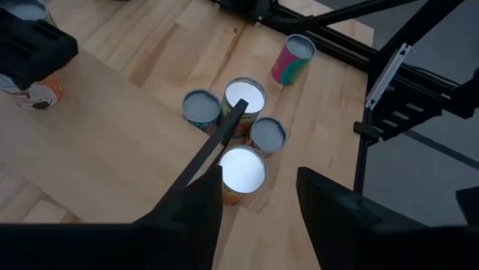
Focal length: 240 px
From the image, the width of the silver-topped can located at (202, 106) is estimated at 66 mm.
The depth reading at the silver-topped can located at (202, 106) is 409 mm.
